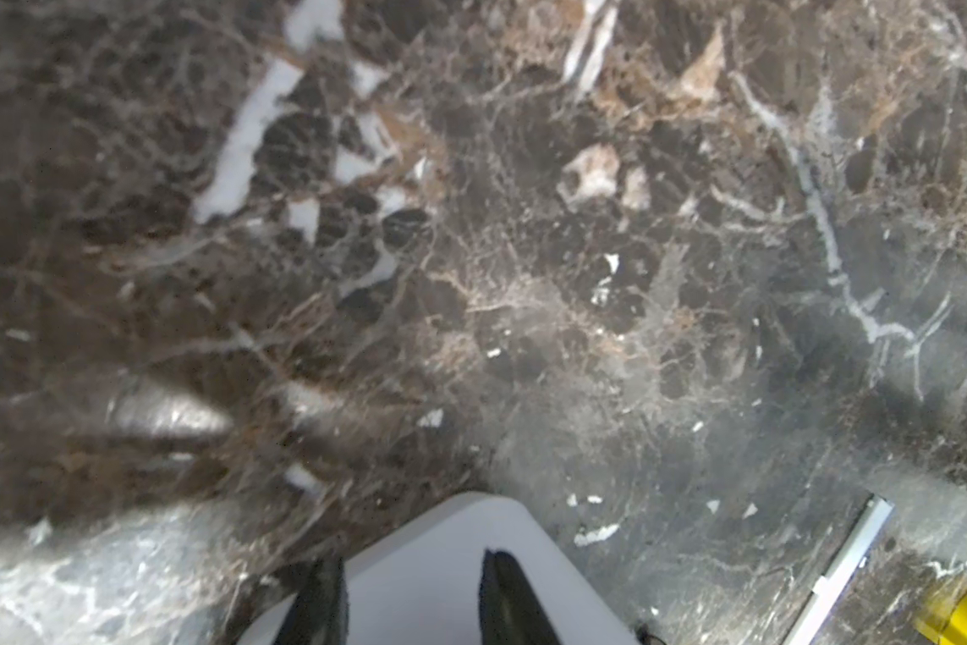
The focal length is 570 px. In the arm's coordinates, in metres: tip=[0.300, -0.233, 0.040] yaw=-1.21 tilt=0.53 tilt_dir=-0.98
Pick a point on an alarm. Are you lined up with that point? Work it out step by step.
Alarm: pixel (414, 642)
Going straight down, the gripper lands at: (344, 485)
Error right in the image: about 0.000 m
Error up in the image: about -0.011 m
Image right, in the arm's axes = (cos(yaw), sin(yaw)) = (cos(-1.21), sin(-1.21)) = (0.353, -0.936)
Image up, in the arm's axes = (-sin(yaw), cos(yaw)) = (0.936, 0.353)
Move = error right * image right + error up * image up = 0.000 * (0.353, -0.936) + (-0.011) * (0.936, 0.353) = (-0.010, -0.004) m
Goal = tip + move = (0.300, -0.233) + (-0.010, -0.004) = (0.290, -0.237) m
Distance to move = sqrt((-0.010)^2 + (-0.004)^2) = 0.011 m
Lined up (within 0.02 m)? 0.011 < 0.02, so yes
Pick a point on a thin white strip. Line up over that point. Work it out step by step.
Thin white strip: pixel (829, 588)
Going straight down, the gripper lands at: (344, 485)
Error right in the image: about 0.241 m
Error up in the image: about -0.153 m
Image right, in the arm's axes = (cos(yaw), sin(yaw)) = (cos(-1.21), sin(-1.21)) = (0.353, -0.936)
Image up, in the arm's axes = (-sin(yaw), cos(yaw)) = (0.936, 0.353)
Move = error right * image right + error up * image up = 0.241 * (0.353, -0.936) + (-0.153) * (0.936, 0.353) = (-0.058, -0.280) m
Goal = tip + move = (0.300, -0.233) + (-0.058, -0.280) = (0.242, -0.513) m
Distance to move = sqrt((-0.058)^2 + (-0.280)^2) = 0.286 m
Lined up already (within 0.02 m)? 0.286 >= 0.02, so no
